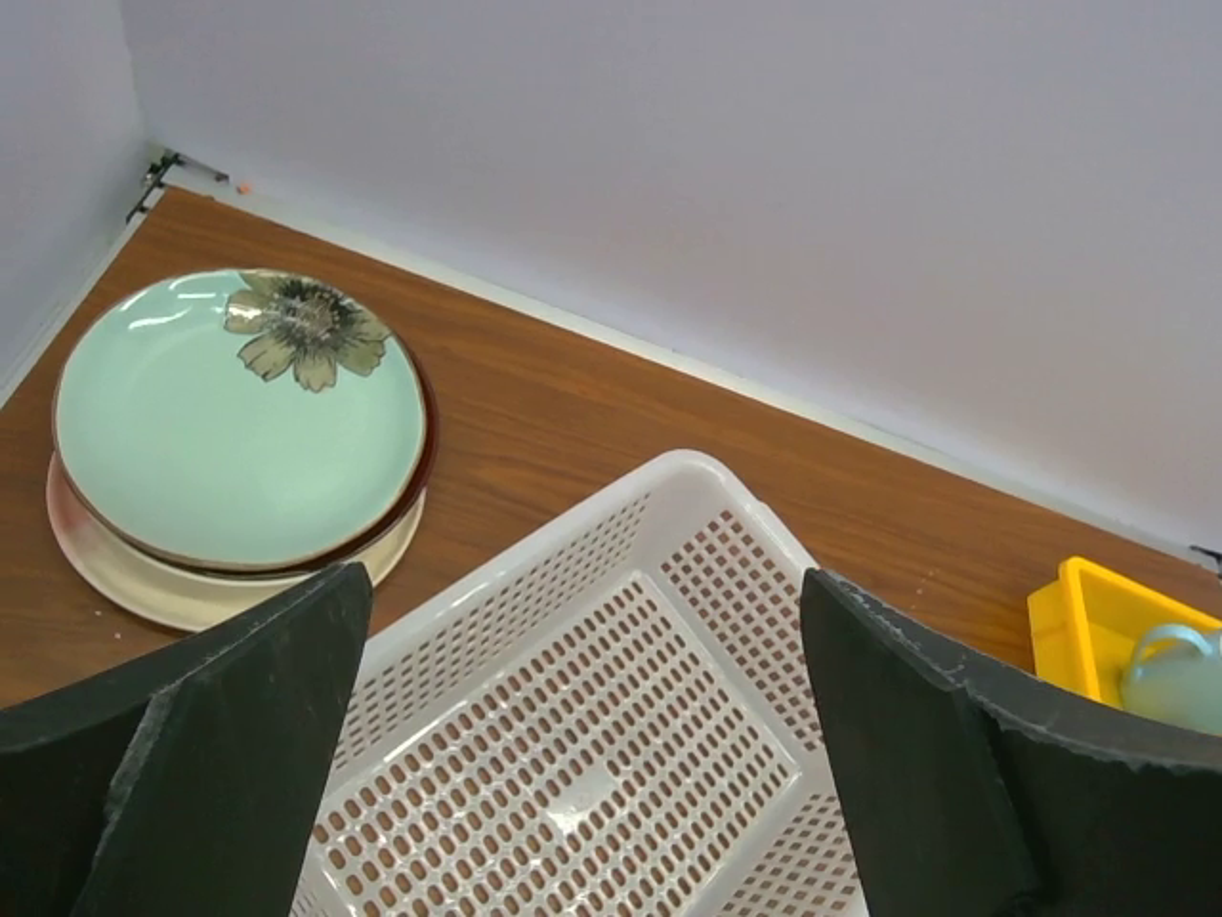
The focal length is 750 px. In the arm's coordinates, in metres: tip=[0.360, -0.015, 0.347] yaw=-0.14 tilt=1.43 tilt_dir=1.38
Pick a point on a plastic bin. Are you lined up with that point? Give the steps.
Plastic bin: pixel (592, 746)
Spot straight below the gripper: (389, 816)
Offset right in the image ≈ 0.119 m
Offset up in the image ≈ 0.047 m
Image right, in the arm's axes = (cos(yaw), sin(yaw)) = (cos(-0.14), sin(-0.14)) = (0.990, -0.140)
Image up, in the arm's axes = (-sin(yaw), cos(yaw)) = (0.140, 0.990)
Move = offset right × image right + offset up × image up = 0.119 × (0.990, -0.140) + 0.047 × (0.140, 0.990) = (0.124, 0.030) m
Goal = tip + move = (0.360, -0.015) + (0.124, 0.030) = (0.484, 0.015) m
Length of the move = √(0.124² + 0.030²) = 0.128 m
Lined up (within 0.02 m)? 0.128 ≥ 0.02, so no
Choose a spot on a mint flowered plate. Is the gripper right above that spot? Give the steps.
Mint flowered plate: pixel (239, 417)
Spot straight below the gripper: (389, 816)
Offset right in the image ≈ -0.127 m
Offset up in the image ≈ 0.209 m
Image right, in the arm's axes = (cos(yaw), sin(yaw)) = (cos(-0.14), sin(-0.14)) = (0.990, -0.140)
Image up, in the arm's axes = (-sin(yaw), cos(yaw)) = (0.140, 0.990)
Move = offset right × image right + offset up × image up = -0.127 × (0.990, -0.140) + 0.209 × (0.140, 0.990) = (-0.096, 0.225) m
Goal = tip + move = (0.360, -0.015) + (-0.096, 0.225) = (0.264, 0.210) m
Length of the move = √((-0.096)² + 0.225²) = 0.245 m
Lined up (within 0.02 m)? 0.245 ≥ 0.02, so no
